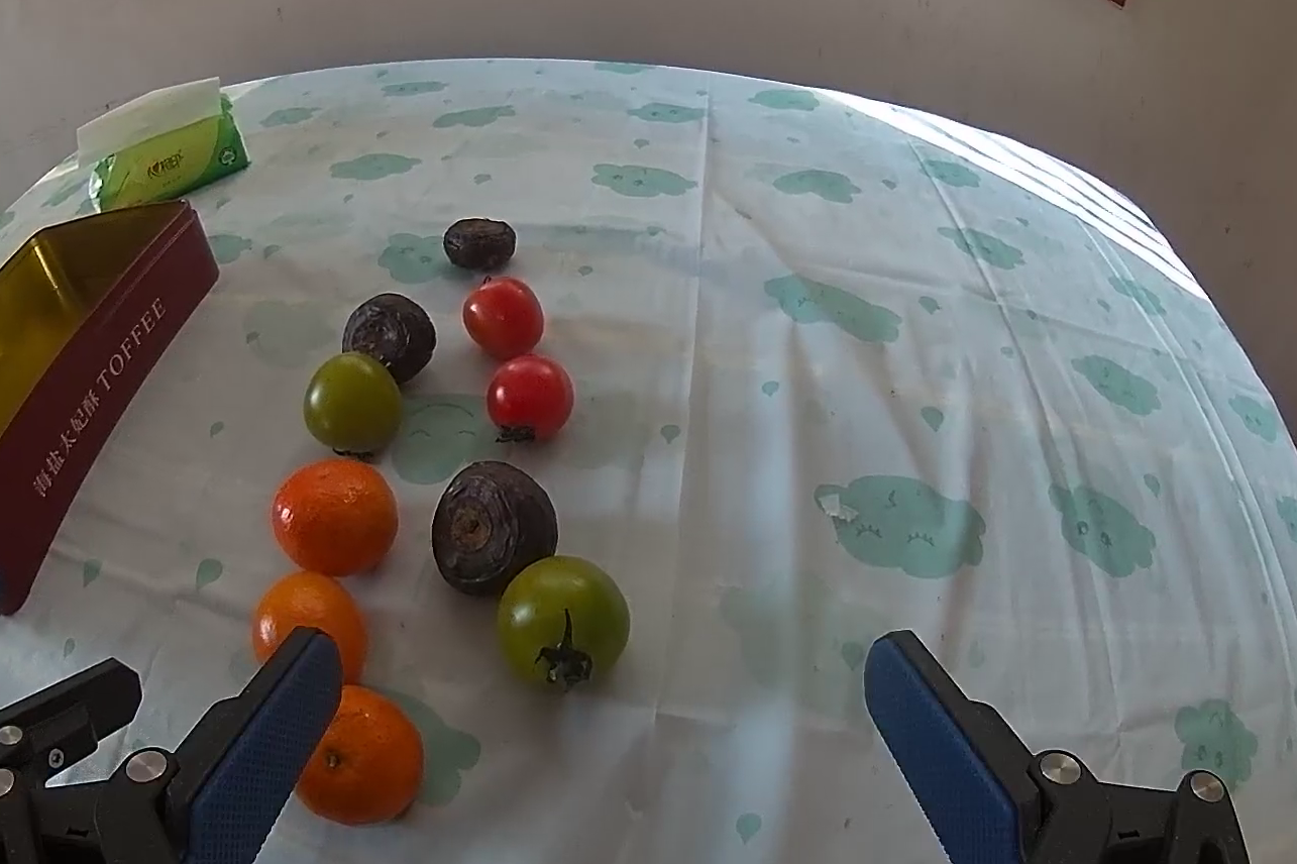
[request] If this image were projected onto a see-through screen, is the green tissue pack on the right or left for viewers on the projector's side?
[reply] left
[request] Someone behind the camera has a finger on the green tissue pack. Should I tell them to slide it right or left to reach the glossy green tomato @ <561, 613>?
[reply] right
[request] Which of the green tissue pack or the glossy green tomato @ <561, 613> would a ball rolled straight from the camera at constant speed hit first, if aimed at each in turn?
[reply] the glossy green tomato
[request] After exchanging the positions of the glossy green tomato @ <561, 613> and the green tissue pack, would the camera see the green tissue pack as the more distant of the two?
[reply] no
